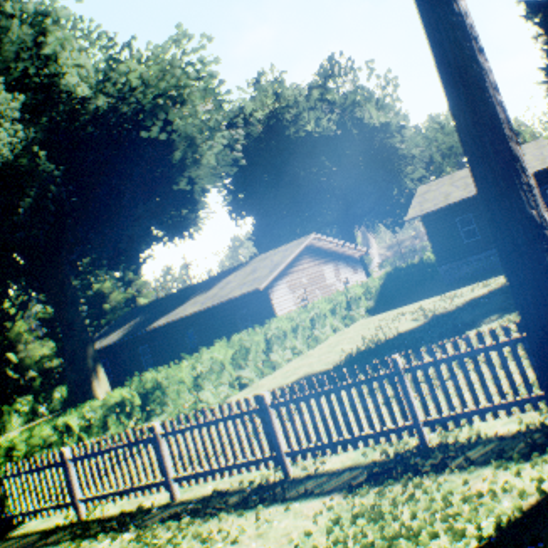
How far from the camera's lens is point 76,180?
3134 centimetres

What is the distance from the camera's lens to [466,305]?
21.0 metres

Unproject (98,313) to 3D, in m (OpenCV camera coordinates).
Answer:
(-16.89, 3.23, 57.13)

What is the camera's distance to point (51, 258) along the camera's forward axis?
32794mm

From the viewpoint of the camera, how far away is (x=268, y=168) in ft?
142

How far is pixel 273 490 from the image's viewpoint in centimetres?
932

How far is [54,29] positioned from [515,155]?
26.9m

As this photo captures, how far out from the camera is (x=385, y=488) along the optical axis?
7593 millimetres

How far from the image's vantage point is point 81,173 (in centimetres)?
3012

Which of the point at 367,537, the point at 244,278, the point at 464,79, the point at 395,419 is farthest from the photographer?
the point at 244,278

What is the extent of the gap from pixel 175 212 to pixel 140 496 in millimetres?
22317

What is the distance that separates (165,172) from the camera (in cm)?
3078

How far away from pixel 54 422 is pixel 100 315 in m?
43.5

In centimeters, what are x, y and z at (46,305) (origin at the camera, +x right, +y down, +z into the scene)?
(-1995, 214, 5230)

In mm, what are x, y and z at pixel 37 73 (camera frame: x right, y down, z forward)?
(-11625, -10143, 27044)

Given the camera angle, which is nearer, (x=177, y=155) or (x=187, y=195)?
(x=177, y=155)

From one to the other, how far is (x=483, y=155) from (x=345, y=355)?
46.6ft

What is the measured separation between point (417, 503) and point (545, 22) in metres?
25.2

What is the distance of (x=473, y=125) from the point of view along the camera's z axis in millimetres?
5582

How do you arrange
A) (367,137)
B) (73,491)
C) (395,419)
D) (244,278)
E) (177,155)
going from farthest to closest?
(367,137)
(244,278)
(177,155)
(73,491)
(395,419)

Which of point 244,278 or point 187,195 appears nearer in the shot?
point 187,195

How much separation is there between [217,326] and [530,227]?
30.4 m

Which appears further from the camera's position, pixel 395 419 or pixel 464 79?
pixel 395 419
